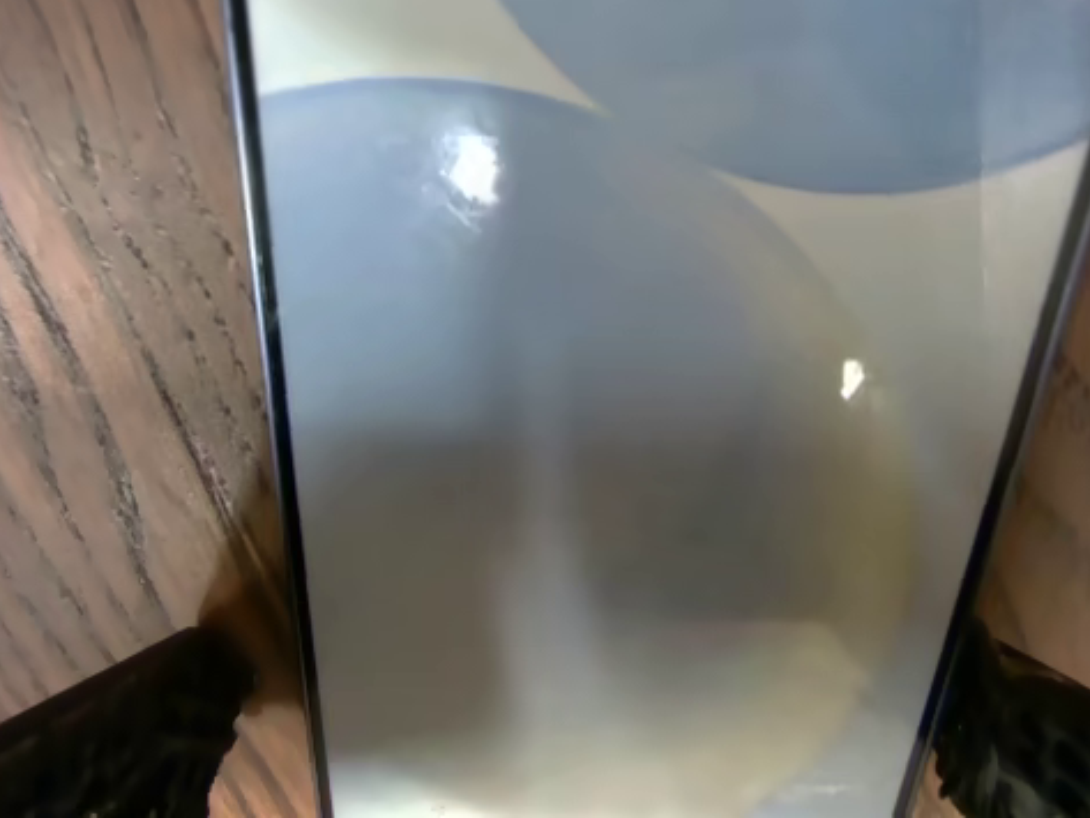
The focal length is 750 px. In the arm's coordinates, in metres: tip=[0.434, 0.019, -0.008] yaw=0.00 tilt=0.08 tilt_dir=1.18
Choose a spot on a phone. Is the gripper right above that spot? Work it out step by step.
Phone: pixel (671, 226)
Spot straight below the gripper: (587, 669)
Error right in the image ≈ 0.008 m
Error up in the image ≈ 0.056 m
Image right, in the arm's axes = (cos(yaw), sin(yaw)) = (cos(0.00), sin(0.00)) = (1.000, 0.000)
Image up, in the arm's axes = (-sin(yaw), cos(yaw)) = (0.000, 1.000)
Move = error right * image right + error up * image up = 0.008 * (1.000, 0.000) + 0.056 * (0.000, 1.000) = (0.008, 0.056) m
Goal = tip + move = (0.434, 0.019) + (0.008, 0.056) = (0.442, 0.075) m
Distance to move = sqrt(0.008^2 + 0.056^2) = 0.057 m
Lined up (within 0.02 m)? 0.057 >= 0.02, so no
